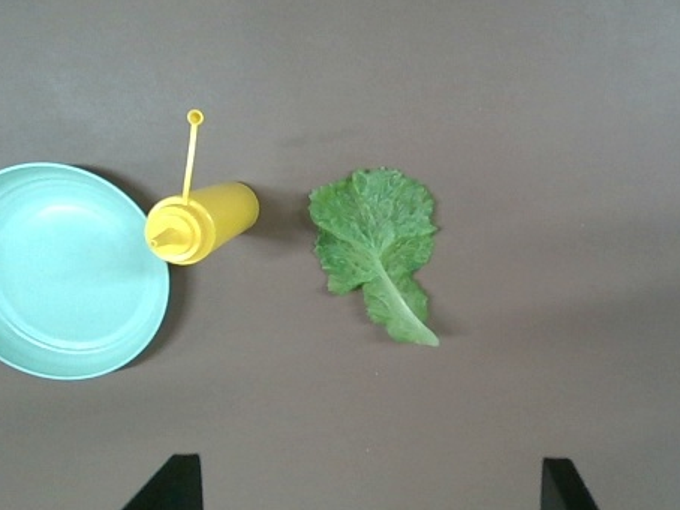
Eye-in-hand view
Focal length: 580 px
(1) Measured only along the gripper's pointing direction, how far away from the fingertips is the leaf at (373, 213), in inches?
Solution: 14.5
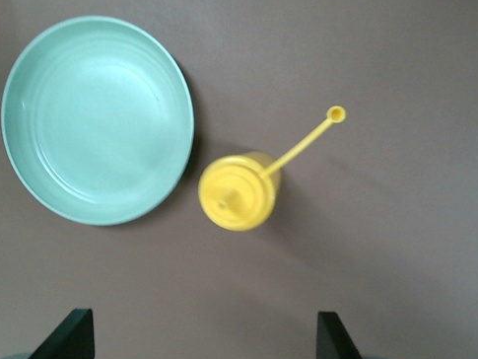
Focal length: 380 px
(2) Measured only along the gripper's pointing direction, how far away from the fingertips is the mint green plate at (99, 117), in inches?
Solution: 9.4
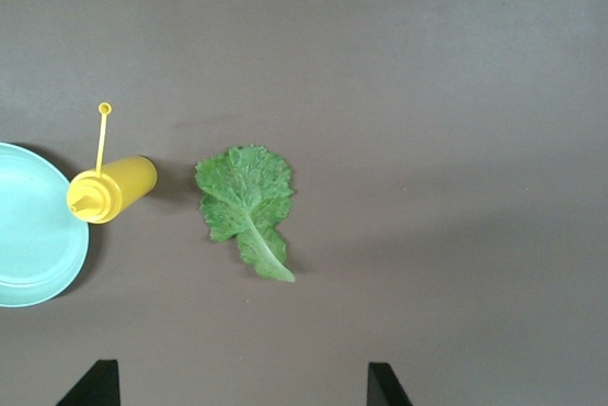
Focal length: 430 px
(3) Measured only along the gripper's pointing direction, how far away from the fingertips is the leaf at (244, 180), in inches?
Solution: 13.5
